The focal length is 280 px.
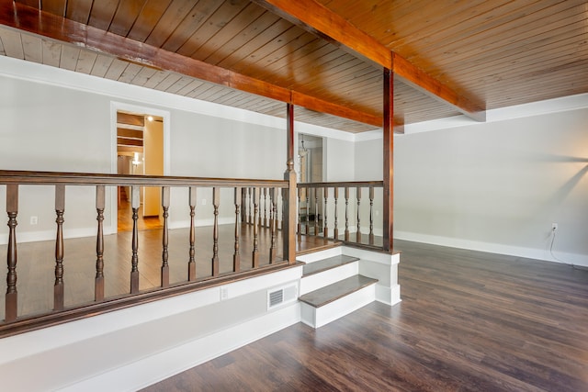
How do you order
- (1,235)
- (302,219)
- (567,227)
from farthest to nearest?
(302,219) > (567,227) > (1,235)

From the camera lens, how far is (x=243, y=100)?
4906mm

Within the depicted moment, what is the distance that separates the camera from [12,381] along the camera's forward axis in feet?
4.88

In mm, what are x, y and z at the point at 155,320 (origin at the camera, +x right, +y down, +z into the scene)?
(-950, 859, 1946)

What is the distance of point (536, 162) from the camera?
4.72m

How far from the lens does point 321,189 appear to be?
841 centimetres

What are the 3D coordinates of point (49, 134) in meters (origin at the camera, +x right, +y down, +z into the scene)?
(-3.26, -0.82, 3.78)

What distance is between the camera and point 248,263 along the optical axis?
2766 millimetres

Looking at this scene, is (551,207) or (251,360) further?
(551,207)

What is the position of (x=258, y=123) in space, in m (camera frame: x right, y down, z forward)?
(-0.73, -1.50, 5.84)

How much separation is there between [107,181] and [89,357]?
3.51 feet

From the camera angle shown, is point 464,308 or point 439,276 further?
point 439,276

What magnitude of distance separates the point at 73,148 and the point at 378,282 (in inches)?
175

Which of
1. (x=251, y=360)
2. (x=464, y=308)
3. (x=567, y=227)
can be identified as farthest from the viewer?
(x=567, y=227)

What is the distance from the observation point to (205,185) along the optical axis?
7.27 ft

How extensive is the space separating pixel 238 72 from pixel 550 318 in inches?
166

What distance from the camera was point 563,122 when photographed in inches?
177

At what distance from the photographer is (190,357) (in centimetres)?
207

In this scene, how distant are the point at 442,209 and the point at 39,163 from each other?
6.78 meters

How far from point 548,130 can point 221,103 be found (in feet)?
18.1

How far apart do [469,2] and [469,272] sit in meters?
3.41

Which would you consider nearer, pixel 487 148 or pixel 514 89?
pixel 514 89

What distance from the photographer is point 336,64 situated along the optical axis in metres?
3.34
